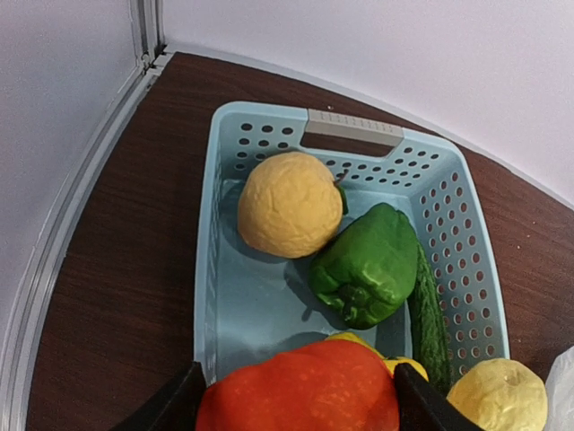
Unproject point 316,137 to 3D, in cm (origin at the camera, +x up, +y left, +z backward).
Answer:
(6.5, -1.6, -22.2)

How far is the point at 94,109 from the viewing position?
10.78 inches

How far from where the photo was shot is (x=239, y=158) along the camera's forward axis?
0.761ft

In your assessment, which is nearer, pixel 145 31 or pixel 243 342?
pixel 243 342

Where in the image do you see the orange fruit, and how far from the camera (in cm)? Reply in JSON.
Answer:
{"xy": [300, 391], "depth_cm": 8.5}

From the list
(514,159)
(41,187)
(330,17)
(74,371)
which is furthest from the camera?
(514,159)

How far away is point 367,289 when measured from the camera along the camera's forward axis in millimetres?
187

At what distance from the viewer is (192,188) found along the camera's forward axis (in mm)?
250

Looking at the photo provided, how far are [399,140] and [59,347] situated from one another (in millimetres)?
314

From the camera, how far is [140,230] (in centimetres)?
22.4

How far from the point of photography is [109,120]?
0.923ft

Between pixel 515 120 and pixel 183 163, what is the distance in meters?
0.44

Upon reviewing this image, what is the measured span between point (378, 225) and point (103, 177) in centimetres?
23.5

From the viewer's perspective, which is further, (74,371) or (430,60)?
(430,60)

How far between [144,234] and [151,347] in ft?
0.29

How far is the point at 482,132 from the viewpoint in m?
0.38

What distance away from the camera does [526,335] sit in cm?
28.2

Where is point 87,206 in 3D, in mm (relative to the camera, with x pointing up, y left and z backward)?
(15, 178, -218)
